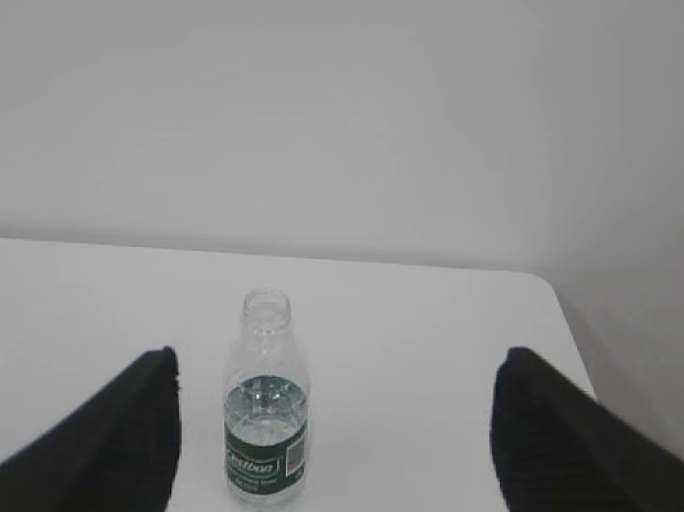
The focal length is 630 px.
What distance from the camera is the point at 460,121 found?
623mm

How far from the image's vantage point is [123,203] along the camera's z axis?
0.70 metres

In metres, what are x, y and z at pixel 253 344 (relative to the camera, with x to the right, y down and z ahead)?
(-0.054, 0.053, 0.383)

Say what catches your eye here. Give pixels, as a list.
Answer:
- Nongfu Spring water bottle (264, 404)

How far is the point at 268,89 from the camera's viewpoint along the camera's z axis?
60.9 centimetres

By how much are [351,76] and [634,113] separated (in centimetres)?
27.6

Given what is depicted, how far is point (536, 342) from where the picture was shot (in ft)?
2.02

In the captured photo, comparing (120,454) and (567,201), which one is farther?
(567,201)

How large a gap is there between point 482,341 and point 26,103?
50.5 centimetres

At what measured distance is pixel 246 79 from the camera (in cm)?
60.3

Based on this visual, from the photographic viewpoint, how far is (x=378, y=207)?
689 mm

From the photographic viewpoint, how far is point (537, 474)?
9.9cm

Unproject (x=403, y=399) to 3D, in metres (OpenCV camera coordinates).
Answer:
(0.053, 0.123, 0.546)

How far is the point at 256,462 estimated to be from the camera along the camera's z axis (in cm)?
41.5

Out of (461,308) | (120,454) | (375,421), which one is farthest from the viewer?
(461,308)

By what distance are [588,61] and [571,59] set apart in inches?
0.61

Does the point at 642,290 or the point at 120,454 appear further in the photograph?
the point at 642,290

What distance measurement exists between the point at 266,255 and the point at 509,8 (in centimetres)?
36.8
